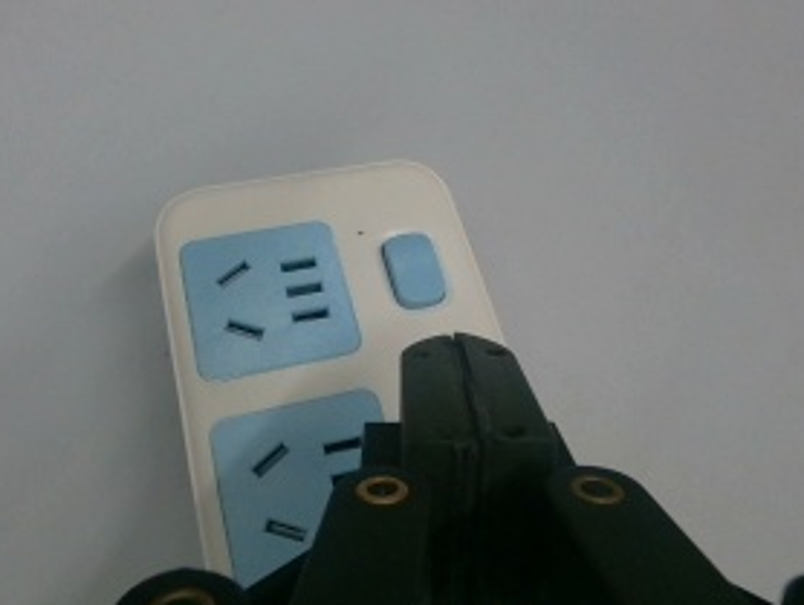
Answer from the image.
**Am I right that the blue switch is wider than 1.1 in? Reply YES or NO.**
NO

